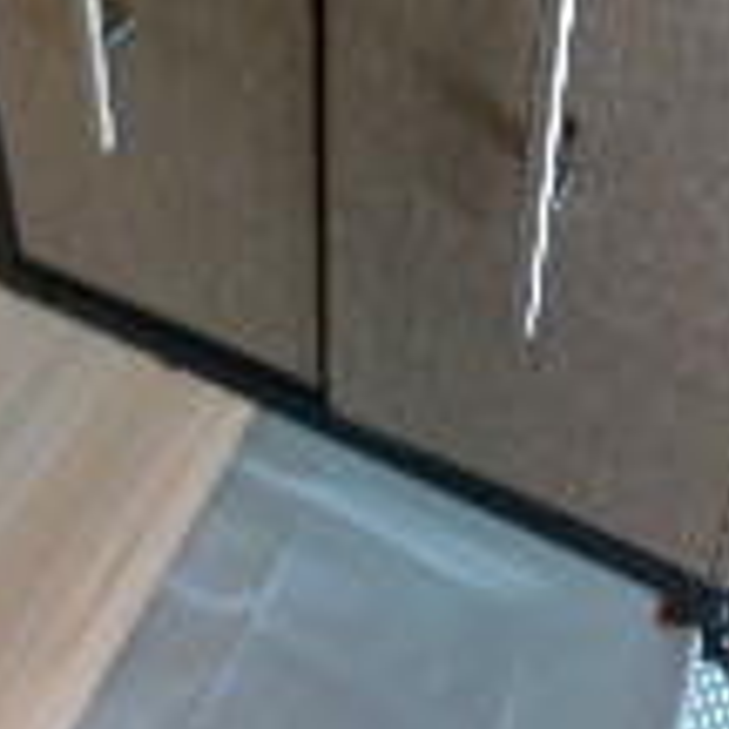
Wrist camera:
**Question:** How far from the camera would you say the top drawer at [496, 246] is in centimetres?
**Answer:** approx. 34.1 centimeters

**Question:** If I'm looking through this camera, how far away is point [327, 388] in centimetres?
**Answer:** approx. 41.3 centimeters

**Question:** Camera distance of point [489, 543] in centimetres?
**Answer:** approx. 84.5 centimeters

